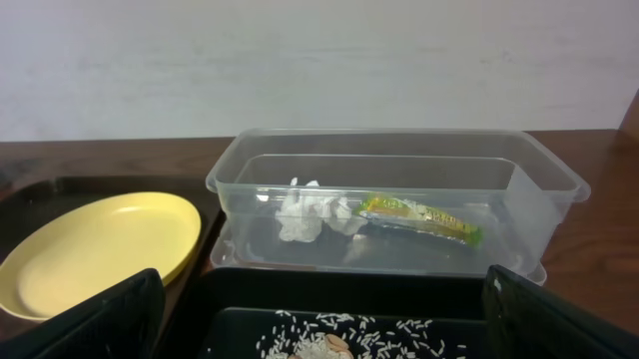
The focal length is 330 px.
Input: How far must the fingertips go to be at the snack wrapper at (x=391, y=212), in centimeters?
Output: 19.8
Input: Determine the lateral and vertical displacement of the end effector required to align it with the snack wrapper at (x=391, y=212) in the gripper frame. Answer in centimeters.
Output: right by 6.4 / down by 7.4
